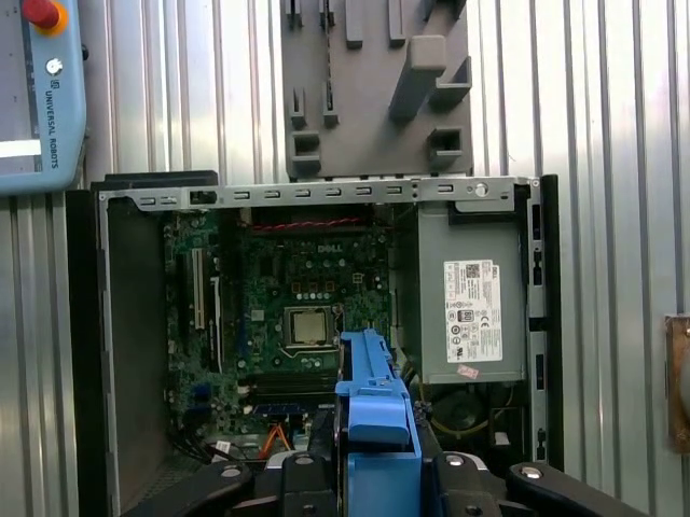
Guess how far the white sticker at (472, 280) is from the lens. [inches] About 12.8 in.
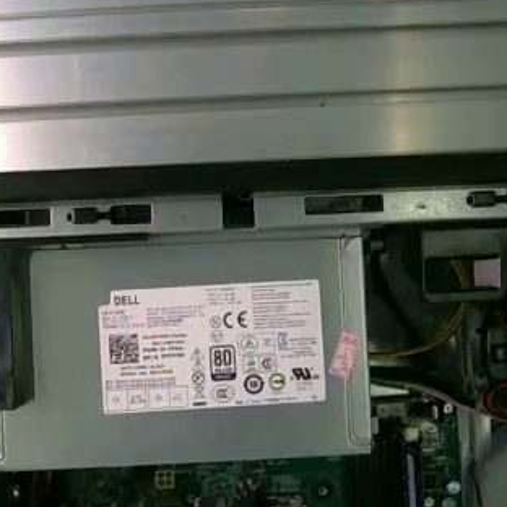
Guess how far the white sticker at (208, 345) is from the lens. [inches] About 8.8 in.
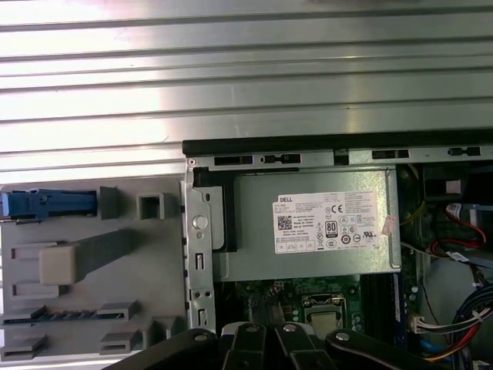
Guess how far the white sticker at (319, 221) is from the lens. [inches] About 8.8 in.
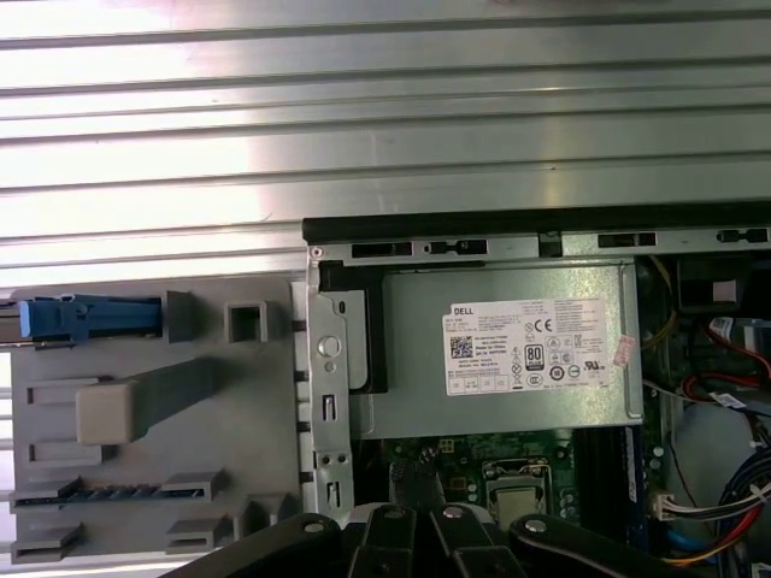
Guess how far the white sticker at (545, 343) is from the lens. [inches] About 8.8 in.
